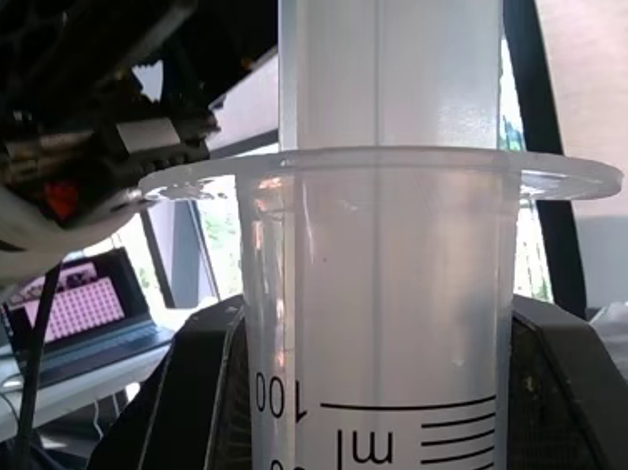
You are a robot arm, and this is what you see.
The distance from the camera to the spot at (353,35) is 8.1 centimeters.
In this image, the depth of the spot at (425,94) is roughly 8.2 centimeters.
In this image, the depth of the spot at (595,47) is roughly 85.4 centimeters.
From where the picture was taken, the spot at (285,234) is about 7.7 centimeters away.
